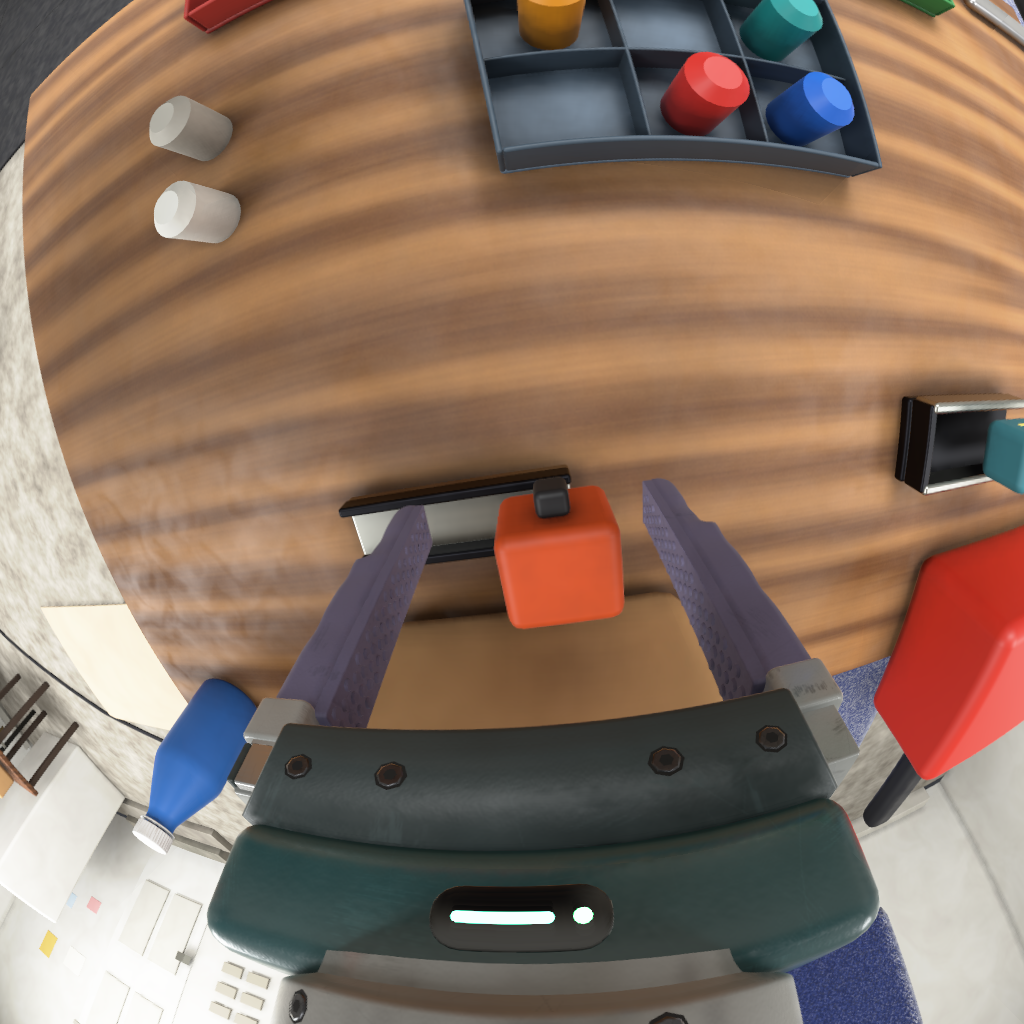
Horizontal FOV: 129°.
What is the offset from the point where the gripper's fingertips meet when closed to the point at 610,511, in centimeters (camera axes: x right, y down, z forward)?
(3.2, 0.0, 1.4)

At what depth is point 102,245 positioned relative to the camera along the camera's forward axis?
0.188 meters

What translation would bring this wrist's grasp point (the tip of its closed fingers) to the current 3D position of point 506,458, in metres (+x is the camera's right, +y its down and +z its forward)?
(-0.011, -0.030, 0.082)

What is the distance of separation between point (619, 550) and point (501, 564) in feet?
0.152

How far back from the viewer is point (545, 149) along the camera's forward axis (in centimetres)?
15.7

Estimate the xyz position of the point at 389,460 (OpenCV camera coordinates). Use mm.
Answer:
(-70, -29, 252)

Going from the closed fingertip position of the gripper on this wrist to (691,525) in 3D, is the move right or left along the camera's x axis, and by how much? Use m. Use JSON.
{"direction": "right", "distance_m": 0.043}

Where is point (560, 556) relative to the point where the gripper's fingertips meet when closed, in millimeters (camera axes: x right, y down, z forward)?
(10, 17, 4)

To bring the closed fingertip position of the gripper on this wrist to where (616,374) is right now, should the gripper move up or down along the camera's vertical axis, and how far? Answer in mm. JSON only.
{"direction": "up", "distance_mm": 73}

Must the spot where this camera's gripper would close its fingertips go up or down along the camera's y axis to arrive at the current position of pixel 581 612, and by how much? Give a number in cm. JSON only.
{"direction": "down", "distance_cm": 4.1}

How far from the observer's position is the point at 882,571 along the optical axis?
0.273 meters

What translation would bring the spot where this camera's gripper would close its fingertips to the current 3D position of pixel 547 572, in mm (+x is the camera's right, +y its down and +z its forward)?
(6, 23, 7)

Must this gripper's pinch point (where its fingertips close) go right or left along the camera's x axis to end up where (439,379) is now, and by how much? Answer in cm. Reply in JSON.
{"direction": "left", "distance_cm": 4.7}

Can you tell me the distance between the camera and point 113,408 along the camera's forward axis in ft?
0.785

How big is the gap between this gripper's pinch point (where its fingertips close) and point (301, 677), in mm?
104

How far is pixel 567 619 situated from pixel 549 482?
0.057 metres

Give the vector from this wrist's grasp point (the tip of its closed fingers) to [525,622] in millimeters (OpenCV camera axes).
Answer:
(-3, 46, 18)

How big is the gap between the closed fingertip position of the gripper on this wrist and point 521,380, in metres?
0.094

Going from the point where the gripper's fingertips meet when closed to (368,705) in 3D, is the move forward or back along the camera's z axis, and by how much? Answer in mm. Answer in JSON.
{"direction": "back", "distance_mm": 72}

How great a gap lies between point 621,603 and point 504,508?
0.065 metres
